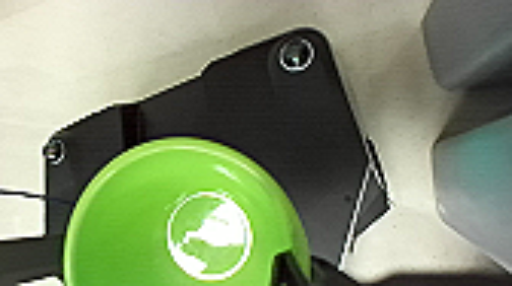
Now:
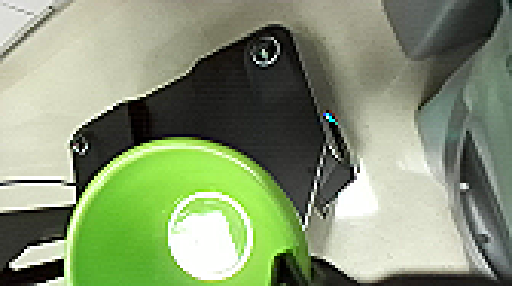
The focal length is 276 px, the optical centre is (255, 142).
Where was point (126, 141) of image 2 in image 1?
[116, 148]
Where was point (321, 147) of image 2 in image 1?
[364, 170]
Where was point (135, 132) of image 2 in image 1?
[127, 139]
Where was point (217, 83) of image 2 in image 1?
[235, 88]
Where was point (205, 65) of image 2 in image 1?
[221, 67]
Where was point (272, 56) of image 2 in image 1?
[304, 61]
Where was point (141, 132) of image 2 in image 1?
[135, 139]
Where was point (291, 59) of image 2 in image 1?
[326, 67]
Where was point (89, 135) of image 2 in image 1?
[69, 140]
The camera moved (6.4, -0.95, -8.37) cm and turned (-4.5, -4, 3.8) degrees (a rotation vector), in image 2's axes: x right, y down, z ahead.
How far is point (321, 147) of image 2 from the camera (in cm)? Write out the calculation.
Match in image 1: (364, 170)
Lens distortion: small
Corrected for the turn = (364, 170) rotated by (4.5, 4, -3.8) degrees = (387, 141)
Disparity in x = 387 − 321 = 66 px
Pixels from centre = 387 − 255 = 132 px
Depth = (focal length × move right − pixels from centre × move ahead) ÷ disparity = (276 × 6.4 − 132 × (-8.37)) ÷ 66 = (1766.4 − (-1104.84)) ÷ 66 = 2871.24 ÷ 66 = 43.5 cm
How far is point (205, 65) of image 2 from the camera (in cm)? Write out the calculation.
Match in image 1: (221, 67)
Lens distortion: small
Corrected for the turn = (221, 67) rotated by (4.5, 4, -3.8) degrees = (234, 46)
Disparity in x = 234 − 205 = 29 px
Pixels from centre = 234 − 255 = -21 px
Depth = (focal length × move right − pixels from centre × move ahead) ÷ disparity = (276 × 6.4 − (-21) × (-8.37)) ÷ 29 = (1766.4 − 175.77) ÷ 29 = 1590.63 ÷ 29 = 54.8 cm
